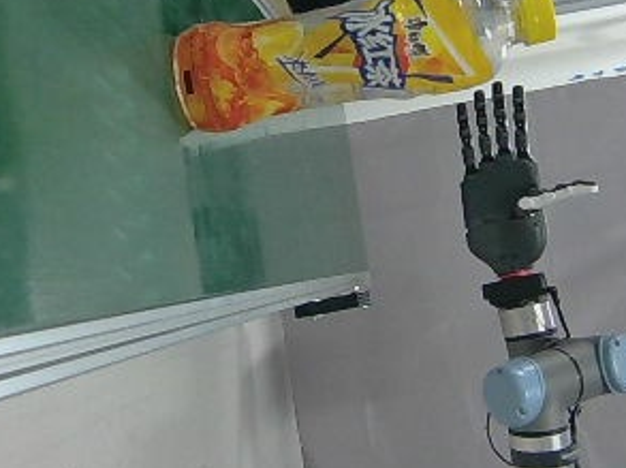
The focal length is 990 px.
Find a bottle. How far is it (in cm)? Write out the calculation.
Position in the image: (441, 35)
Edge pixels: (357, 1), (373, 94)
Size in pixels = sqrt((373 - 357)^2 + (94 - 1)^2) = 94 px
Physical size ≈ 5.5 cm
Distance = focal length * physical size / size in pixels = 990 * 5.5 / 94 = 57.9 cm
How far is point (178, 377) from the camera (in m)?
1.089
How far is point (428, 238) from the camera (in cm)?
171.7
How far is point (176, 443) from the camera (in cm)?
104.3
